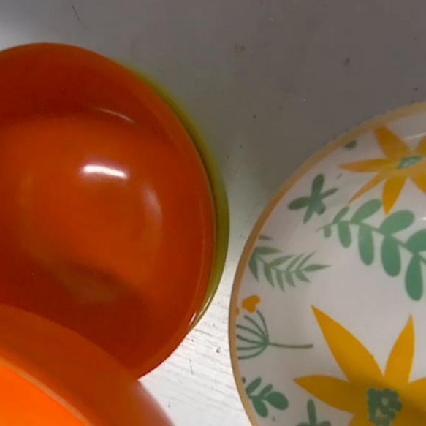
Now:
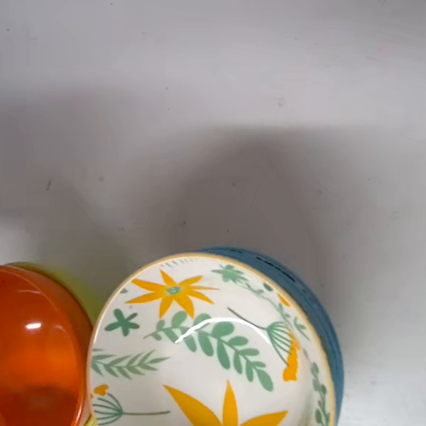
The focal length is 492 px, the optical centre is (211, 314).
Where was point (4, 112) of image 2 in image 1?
out of view
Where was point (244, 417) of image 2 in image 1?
[421, 372]
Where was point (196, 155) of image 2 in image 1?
out of view
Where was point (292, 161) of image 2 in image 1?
out of view
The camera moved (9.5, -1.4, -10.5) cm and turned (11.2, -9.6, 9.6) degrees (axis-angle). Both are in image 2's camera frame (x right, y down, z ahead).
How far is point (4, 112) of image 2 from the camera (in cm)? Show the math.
Same point in image 1: out of view, so can't triangulate
Depth by eye ≈ 34.7 cm
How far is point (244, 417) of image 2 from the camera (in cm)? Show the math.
Same point in image 1: (421, 372)
Lens distortion: small, but non-square pixels can throw off triangulation
Depth by eye ≈ 26.8 cm
